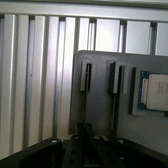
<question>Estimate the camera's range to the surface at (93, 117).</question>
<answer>175 mm</answer>
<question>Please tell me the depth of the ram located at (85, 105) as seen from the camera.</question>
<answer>165 mm</answer>
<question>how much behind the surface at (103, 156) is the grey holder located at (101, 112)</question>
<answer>96 mm</answer>
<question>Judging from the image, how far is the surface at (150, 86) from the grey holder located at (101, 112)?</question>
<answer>65 mm</answer>
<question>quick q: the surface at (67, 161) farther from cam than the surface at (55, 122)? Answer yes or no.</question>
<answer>no</answer>
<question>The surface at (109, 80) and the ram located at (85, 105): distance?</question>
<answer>43 mm</answer>
